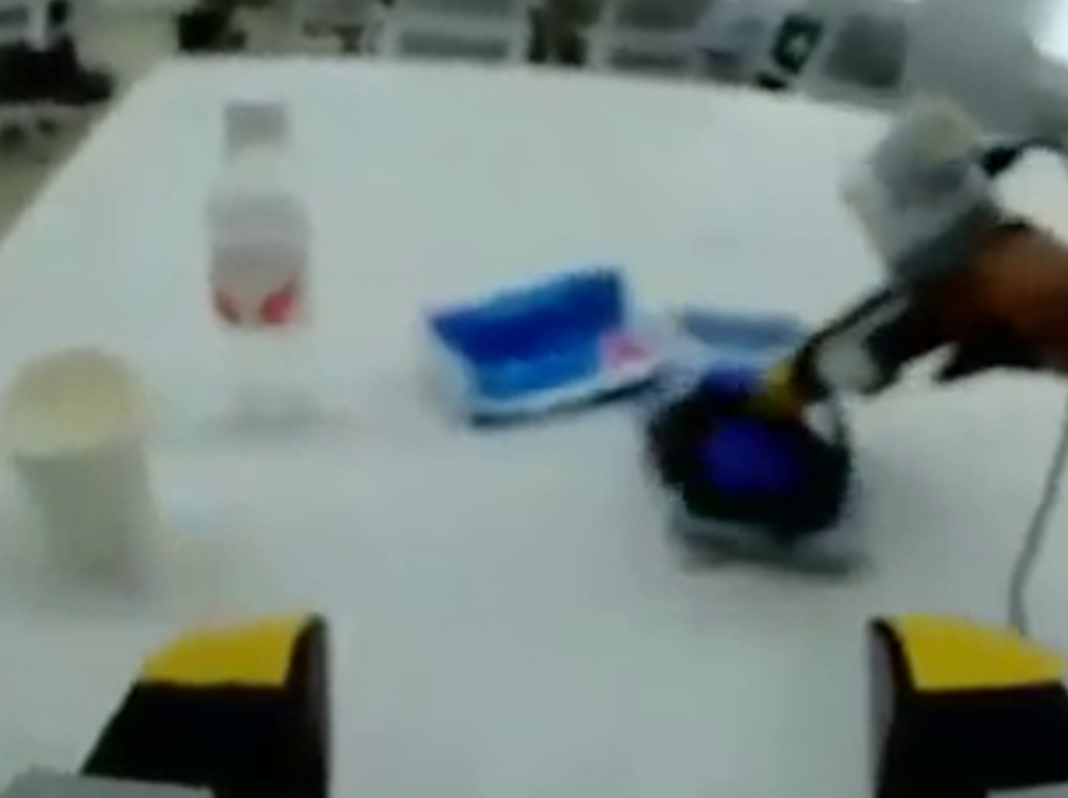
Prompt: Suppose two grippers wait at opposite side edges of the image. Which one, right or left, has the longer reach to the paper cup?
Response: right

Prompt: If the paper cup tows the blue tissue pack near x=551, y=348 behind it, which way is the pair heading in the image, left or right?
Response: left

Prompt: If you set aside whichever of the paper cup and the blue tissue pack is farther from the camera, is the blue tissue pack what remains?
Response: no

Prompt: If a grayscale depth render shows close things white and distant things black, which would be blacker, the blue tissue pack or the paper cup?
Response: the blue tissue pack

